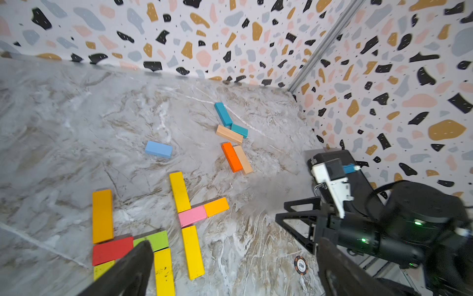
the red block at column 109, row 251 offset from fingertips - Left 21.9 centimeters, down 18.6 centimeters, forward 12.6 centimeters
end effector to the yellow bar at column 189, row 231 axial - 18.5 centimeters
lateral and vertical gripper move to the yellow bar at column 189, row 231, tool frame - Left 9.4 centimeters, down 21.1 centimeters
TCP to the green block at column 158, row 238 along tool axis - 16.0 centimeters
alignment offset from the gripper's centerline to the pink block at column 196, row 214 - Left 8.5 centimeters, down 19.5 centimeters
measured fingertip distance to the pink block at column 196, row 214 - 30.3 centimeters
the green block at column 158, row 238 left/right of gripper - Left
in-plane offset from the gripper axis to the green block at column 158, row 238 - Left 14.8 centimeters, down 20.0 centimeters
